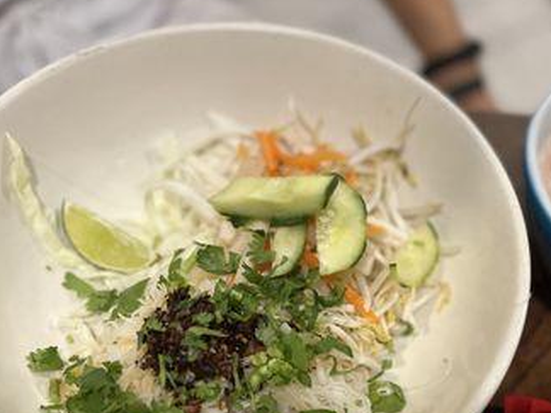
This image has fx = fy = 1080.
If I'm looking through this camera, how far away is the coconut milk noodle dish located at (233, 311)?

About 0.388 m from the camera.

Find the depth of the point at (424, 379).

Its depth is about 0.412 m.

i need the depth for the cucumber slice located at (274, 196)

0.416 m.

